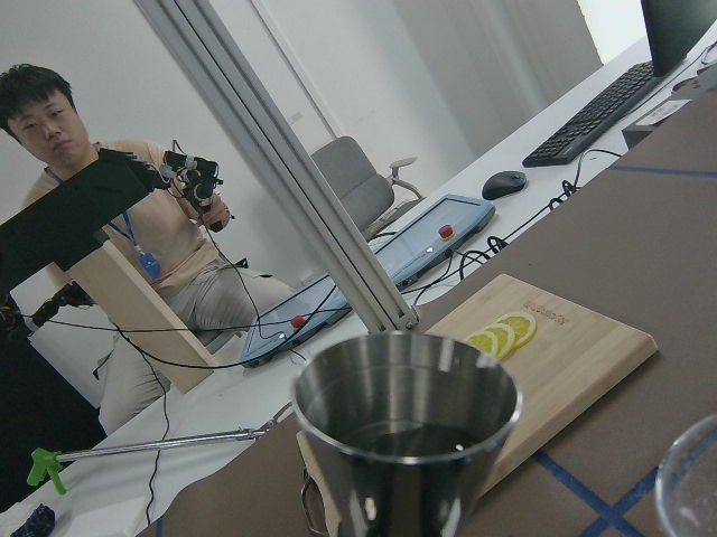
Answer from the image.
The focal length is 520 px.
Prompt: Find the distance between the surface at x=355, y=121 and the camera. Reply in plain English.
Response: From the viewpoint of this photo, the surface at x=355, y=121 is 2.64 metres away.

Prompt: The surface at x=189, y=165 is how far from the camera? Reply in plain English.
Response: The camera depth at the surface at x=189, y=165 is 1.22 metres.

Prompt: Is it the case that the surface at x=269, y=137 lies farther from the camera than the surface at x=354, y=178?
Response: No.

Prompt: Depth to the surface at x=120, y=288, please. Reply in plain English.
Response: The estimated depth of the surface at x=120, y=288 from the camera is 1.18 metres.

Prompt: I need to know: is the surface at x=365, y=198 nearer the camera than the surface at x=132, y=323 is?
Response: No.

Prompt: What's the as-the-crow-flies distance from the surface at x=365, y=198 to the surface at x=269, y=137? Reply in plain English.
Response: Measured point to point, the surface at x=365, y=198 and the surface at x=269, y=137 are 1.93 metres apart.

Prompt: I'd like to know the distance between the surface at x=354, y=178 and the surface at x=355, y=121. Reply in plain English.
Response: distance from the surface at x=354, y=178 to the surface at x=355, y=121 is roughly 0.32 metres

